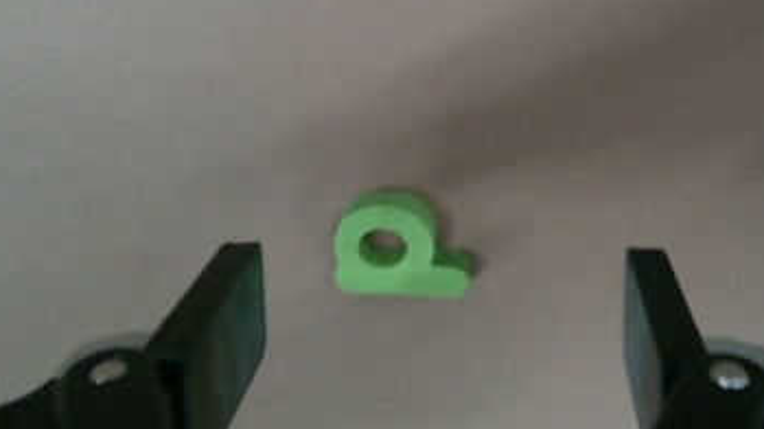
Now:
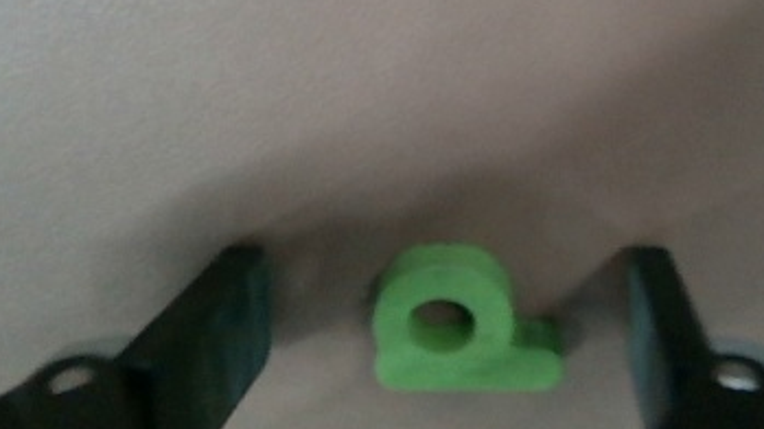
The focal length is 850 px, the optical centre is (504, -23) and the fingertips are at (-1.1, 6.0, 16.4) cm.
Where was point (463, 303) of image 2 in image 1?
[399, 233]
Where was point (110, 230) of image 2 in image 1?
[119, 188]
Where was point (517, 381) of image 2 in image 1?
[435, 291]
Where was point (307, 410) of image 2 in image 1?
[285, 304]
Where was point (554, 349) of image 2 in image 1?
[464, 269]
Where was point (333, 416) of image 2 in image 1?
[304, 310]
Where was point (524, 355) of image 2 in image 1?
[441, 272]
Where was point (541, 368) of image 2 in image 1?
[453, 282]
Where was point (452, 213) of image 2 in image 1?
[394, 168]
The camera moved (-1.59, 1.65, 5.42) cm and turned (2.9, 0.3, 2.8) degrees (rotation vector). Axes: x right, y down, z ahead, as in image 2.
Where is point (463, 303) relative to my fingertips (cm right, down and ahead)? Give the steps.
Same point in image 1: (399, 233)
Lens distortion: small
With the camera's turn undone = (399, 233) rotated by (-2.9, -0.3, -2.8) degrees = (407, 286)
Shift in x = 407 - 463 = -56 px
Pixels from centre = 407 - 504 = -97 px
Depth = (focal length * move right - pixels from centre * move ahead) / shift = (850 * (-1.59) - (-97) * 5.42) / (-56) = (-1351.5 - (-525.74)) / (-56) = -825.76 / (-56) = 14.7 cm
Right of the camera = (x - centre x) * depth / focal length = (463 - 504) * 14.7 / 850 = -0.7 cm
Down from the camera = (y - centre y) * depth / focal length = (303 - (-23)) * 14.7 / 850 = 5.6 cm
Offset = (right, down, depth) - fingertips = (-0.7, 5.6, 14.7) - (-1.1, 6.0, 16.4) = (0.4, -0.4, -1.7) cm
Would closing now pinch that exact spot? yes
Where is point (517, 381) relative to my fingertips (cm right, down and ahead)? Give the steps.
Same point in image 1: (435, 291)
Lens distortion: small
With the camera's turn undone = (435, 291) rotated by (-2.9, -0.3, -2.8) degrees = (446, 344)
Shift in x = 446 - 517 = -71 px
Pixels from centre = 446 - 504 = -58 px
Depth = (focal length * move right - pixels from centre * move ahead) / shift = (850 * (-1.59) - (-58) * 5.42) / (-71) = (-1351.5 - (-314.36)) / (-71) = -1037.14 / (-71) = 14.6 cm
Right of the camera = (x - centre x) * depth / focal length = (517 - 504) * 14.6 / 850 = 0.2 cm
Down from the camera = (y - centre y) * depth / focal length = (381 - (-23)) * 14.6 / 850 = 6.9 cm
Offset = (right, down, depth) - fingertips = (0.2, 6.9, 14.6) - (-1.1, 6.0, 16.4) = (1.3, 0.9, -1.8) cm
Would closing now pinch that exact spot? yes
